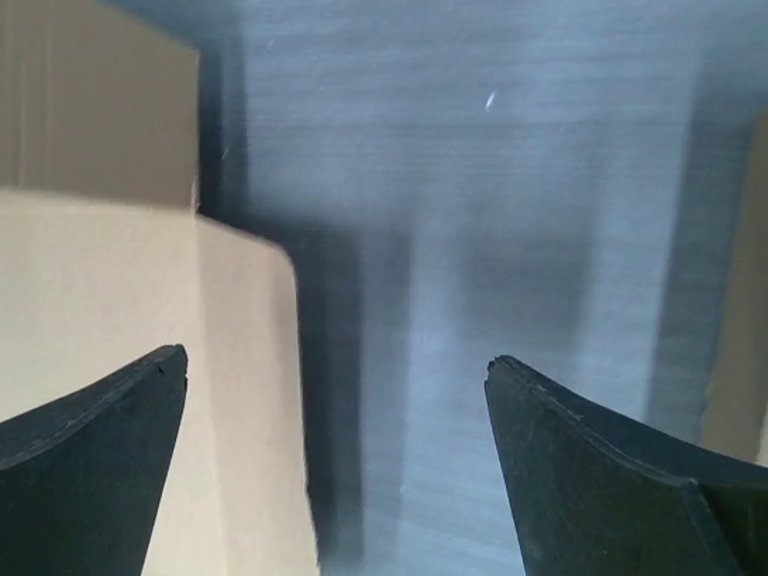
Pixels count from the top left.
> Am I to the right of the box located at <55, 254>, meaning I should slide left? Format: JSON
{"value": true}
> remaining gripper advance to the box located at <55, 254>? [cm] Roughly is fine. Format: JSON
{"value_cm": 12}
